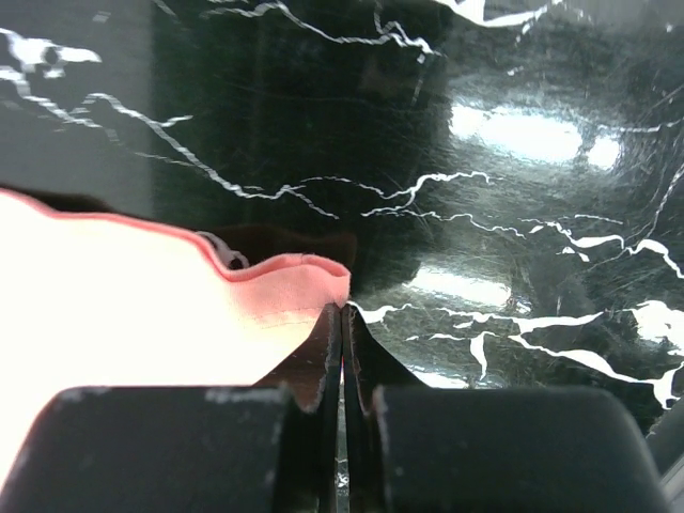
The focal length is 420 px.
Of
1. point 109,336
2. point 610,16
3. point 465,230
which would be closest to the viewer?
point 610,16

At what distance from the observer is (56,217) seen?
5.86 inches

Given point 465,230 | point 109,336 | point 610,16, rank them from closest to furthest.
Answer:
point 610,16 < point 465,230 < point 109,336

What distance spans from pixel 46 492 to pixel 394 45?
0.123 m

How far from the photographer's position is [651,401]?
16.6 centimetres

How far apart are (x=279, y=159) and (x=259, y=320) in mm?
61

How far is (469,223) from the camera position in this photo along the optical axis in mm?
140

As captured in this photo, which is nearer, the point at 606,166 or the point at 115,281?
the point at 606,166

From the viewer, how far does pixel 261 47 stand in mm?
122

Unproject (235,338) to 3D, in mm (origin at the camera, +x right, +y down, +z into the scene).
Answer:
(-43, 30, 164)

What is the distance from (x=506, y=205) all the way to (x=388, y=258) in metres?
0.043

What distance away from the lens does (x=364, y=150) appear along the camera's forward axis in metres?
0.132

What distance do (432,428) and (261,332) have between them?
13.6 cm

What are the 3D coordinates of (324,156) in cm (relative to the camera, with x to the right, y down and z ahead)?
(-0.7, -3.4, 13.5)

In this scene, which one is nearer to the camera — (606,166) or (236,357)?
(606,166)

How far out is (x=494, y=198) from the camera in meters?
0.135

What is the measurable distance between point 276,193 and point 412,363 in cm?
8.6

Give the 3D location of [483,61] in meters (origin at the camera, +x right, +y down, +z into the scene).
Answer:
(0.039, -0.057, 0.118)

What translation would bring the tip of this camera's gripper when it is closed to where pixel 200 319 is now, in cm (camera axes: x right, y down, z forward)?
(-5.4, 0.3, 1.2)

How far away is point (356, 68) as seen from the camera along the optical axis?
12.2cm

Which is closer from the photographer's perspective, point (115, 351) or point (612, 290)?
point (612, 290)

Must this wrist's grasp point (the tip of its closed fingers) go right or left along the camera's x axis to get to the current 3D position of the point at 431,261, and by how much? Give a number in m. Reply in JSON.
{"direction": "right", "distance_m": 0.032}

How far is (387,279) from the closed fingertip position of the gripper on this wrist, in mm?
21

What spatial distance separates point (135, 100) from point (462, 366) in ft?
0.497

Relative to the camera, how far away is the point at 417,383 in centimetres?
8.2

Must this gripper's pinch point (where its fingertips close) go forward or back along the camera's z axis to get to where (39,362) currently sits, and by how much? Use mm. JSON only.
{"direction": "forward", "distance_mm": 25}

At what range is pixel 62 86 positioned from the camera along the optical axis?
0.436 feet
